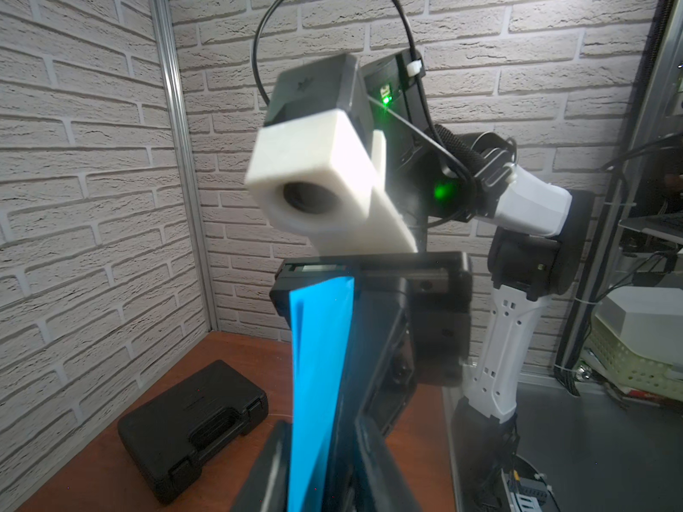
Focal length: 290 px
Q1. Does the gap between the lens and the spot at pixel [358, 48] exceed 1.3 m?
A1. no

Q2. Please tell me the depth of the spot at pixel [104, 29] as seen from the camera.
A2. 0.59 m

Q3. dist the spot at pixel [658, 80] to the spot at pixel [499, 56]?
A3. 0.27 m

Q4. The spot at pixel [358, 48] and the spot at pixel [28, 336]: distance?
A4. 0.83 m

